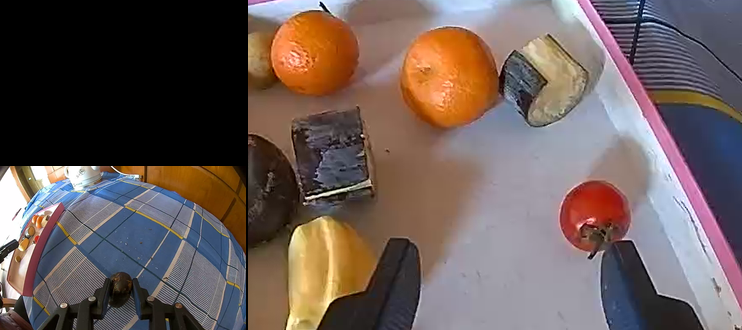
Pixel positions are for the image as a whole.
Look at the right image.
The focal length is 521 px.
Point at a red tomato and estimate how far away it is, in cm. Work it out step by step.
Location: (595, 216)
Edge pixels: (562, 233), (625, 197)
Apparent span = √((625 − 562)² + (233 − 197)²) = 73 px
Real span ≈ 2.6 cm
Depth = focal length × real span ÷ apparent span = 521 × 2.6 ÷ 73 = 18.6 cm
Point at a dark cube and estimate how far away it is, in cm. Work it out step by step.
Location: (332, 157)
Edge pixels: (323, 113), (341, 200)
Apparent span = √((341 − 323)² + (200 − 113)²) = 89 px
Real span ≈ 3.2 cm
Depth = focal length × real span ÷ apparent span = 521 × 3.2 ÷ 89 = 18.7 cm
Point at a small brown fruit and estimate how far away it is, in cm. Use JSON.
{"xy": [252, 59], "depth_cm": 21.8}
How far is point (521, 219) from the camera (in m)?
0.200
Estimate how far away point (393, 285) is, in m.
0.095
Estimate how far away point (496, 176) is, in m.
0.212
